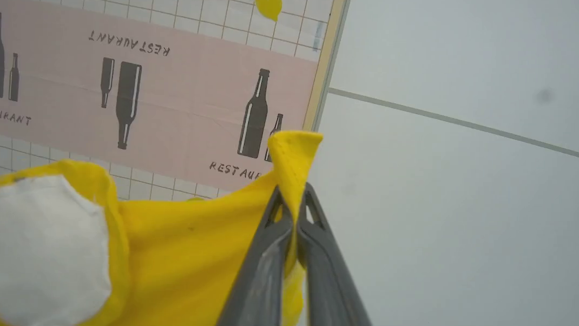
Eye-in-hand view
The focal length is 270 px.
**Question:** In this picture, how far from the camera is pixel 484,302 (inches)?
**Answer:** Approx. 31.2in

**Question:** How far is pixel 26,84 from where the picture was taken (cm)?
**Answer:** Approx. 55.1cm

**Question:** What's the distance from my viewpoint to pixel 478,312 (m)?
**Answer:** Approx. 0.798m

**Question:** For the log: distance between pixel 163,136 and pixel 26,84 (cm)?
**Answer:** Approx. 32.2cm

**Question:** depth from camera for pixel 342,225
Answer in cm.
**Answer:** Approx. 73.5cm

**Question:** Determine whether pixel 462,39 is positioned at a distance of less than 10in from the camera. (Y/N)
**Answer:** N

